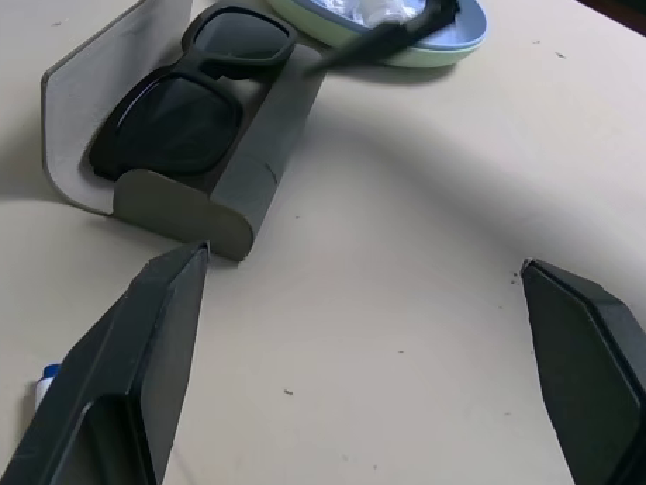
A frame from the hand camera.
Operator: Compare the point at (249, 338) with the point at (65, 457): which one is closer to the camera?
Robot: The point at (65, 457)
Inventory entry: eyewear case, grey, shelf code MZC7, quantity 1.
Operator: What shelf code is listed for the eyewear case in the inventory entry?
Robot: The shelf code listed for the eyewear case is MZC7.
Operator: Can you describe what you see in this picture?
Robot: Between two dark gripper fingers is a pale surface with an open grey case holding dark glasses, a blue and green dish at the top, and a small white item with a blue cap at the lower left.
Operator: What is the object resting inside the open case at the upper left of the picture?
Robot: A pair of black sunglasses.
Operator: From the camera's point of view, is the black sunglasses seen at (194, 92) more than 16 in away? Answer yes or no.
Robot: No
